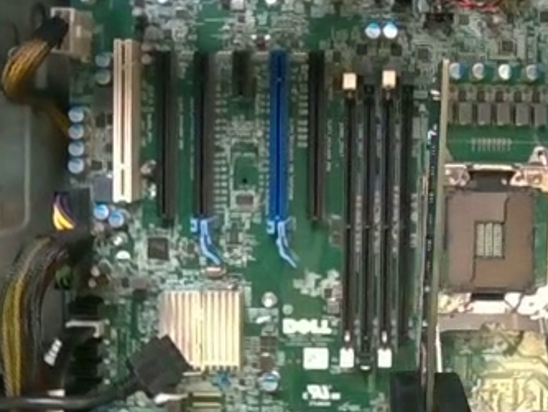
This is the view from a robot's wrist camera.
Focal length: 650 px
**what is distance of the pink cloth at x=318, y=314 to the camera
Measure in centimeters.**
I'd need a view that shows the pink cloth, and this one doesn't.

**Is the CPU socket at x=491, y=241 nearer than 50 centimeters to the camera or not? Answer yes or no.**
Yes.

